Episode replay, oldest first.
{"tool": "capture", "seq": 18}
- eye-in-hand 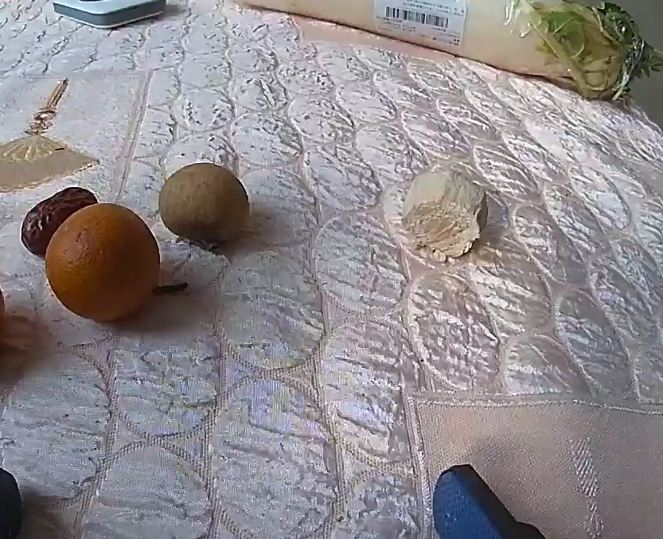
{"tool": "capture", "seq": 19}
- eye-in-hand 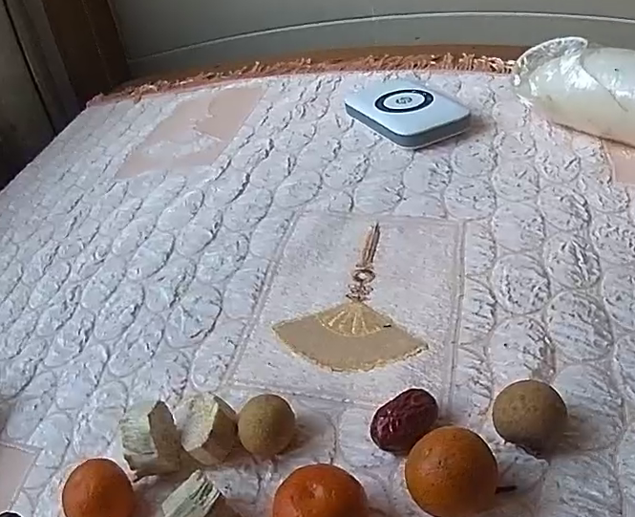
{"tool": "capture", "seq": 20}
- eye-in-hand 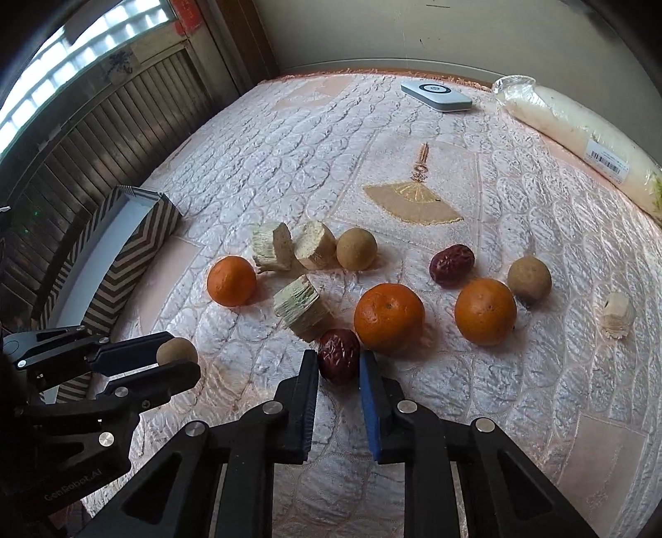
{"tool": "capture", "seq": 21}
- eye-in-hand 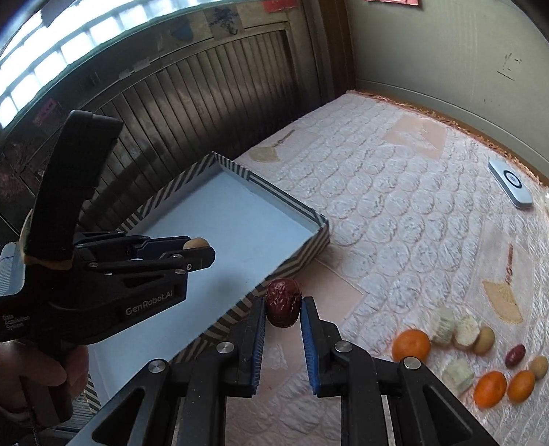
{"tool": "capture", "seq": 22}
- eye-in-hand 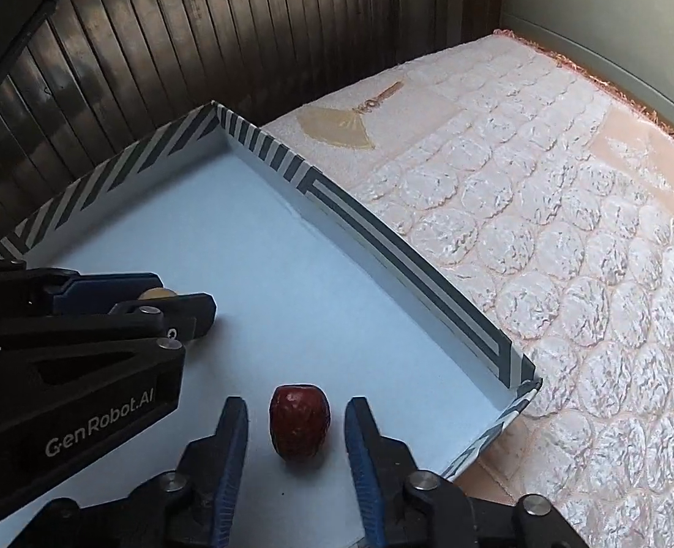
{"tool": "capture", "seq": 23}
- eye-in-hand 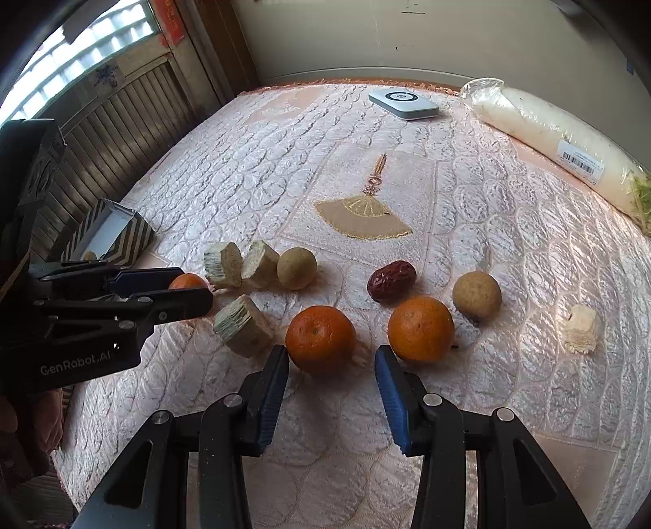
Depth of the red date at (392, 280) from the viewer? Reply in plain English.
The red date at (392, 280) sits about 13.0 cm away.
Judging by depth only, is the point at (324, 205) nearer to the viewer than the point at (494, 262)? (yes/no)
no
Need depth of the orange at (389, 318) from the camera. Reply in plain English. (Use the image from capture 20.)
Depth: 10.8 cm.
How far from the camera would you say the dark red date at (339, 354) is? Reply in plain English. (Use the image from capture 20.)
Maybe 11.5 cm.
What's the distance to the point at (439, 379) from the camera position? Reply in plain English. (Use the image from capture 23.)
11.4 cm from the camera.
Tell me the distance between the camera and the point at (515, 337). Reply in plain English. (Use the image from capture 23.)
The point at (515, 337) sits about 11.3 cm away.
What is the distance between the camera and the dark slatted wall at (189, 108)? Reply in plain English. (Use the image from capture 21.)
Roughly 37.3 cm from the viewpoint.
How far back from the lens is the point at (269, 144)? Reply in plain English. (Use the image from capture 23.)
I'd say 25.6 cm.
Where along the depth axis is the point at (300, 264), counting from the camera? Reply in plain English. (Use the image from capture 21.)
That's 19.9 cm.
